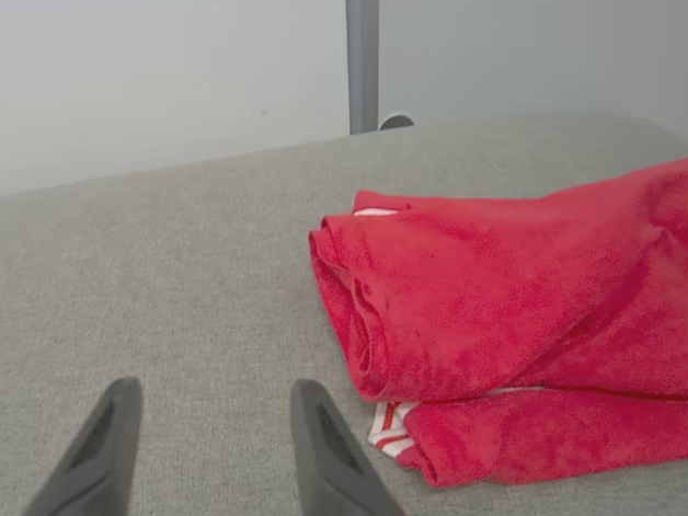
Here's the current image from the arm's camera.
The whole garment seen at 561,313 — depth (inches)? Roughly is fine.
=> 10 inches
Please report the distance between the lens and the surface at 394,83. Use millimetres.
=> 766 millimetres
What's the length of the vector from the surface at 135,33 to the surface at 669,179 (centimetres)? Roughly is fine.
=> 52 centimetres
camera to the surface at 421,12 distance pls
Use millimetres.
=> 716 millimetres
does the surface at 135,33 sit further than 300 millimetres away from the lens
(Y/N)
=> Y
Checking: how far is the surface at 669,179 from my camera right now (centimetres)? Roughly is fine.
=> 31 centimetres
